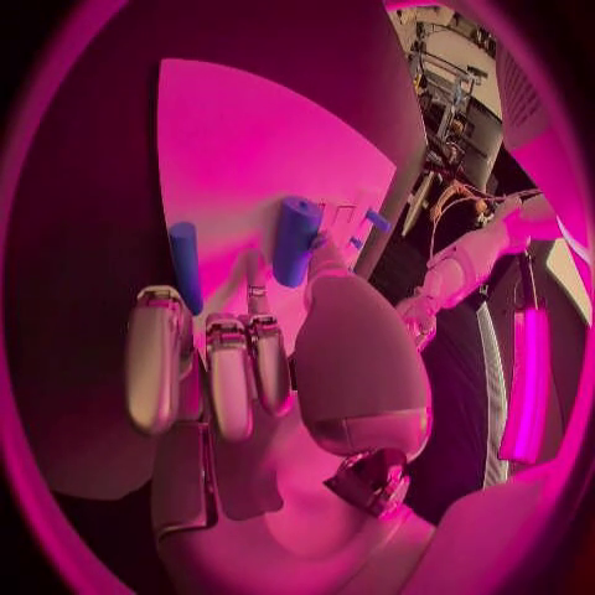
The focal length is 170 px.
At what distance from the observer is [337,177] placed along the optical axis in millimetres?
155

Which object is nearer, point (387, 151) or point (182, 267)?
point (182, 267)

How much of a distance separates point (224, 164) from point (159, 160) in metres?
0.036

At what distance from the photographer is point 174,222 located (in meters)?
0.075

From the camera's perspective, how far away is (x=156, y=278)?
84 millimetres

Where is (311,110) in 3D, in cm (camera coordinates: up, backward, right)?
(10.6, -8.9, 1.3)

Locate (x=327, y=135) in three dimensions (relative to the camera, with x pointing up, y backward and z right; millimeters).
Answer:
(109, -114, 30)

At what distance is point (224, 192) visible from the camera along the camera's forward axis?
0.088 metres

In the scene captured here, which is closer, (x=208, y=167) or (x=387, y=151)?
(x=208, y=167)

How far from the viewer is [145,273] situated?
77 millimetres

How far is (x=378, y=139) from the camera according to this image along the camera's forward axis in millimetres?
172

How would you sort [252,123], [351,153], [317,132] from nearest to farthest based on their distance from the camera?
[252,123]
[317,132]
[351,153]

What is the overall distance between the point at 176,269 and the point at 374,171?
26.9 cm

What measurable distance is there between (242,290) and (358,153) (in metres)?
0.178

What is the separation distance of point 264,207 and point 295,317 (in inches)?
7.30

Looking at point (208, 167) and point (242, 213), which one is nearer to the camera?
point (208, 167)

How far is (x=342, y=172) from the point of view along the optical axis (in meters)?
0.156

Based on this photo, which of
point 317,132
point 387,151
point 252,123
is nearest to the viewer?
point 252,123

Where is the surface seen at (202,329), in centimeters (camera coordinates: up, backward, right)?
(-2.2, -13.4, -8.0)

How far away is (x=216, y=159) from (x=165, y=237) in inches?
1.78

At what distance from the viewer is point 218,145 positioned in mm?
68

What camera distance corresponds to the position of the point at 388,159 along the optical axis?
225 millimetres

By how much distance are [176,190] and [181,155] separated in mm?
15
